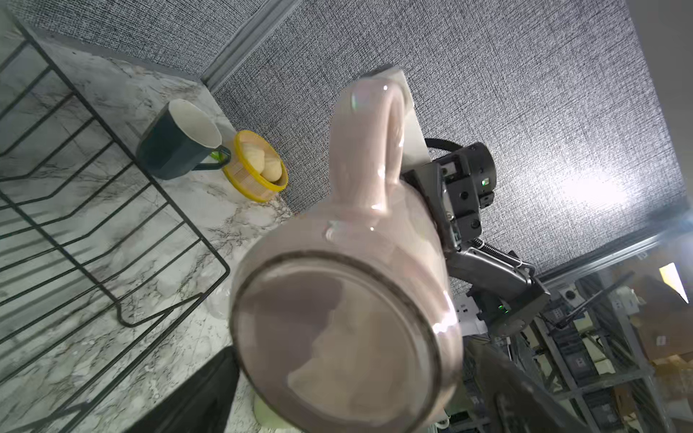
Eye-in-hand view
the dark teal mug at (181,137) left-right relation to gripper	Left.
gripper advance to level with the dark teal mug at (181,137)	300 millimetres.
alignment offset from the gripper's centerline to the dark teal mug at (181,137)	249 millimetres left; 31 millimetres up.
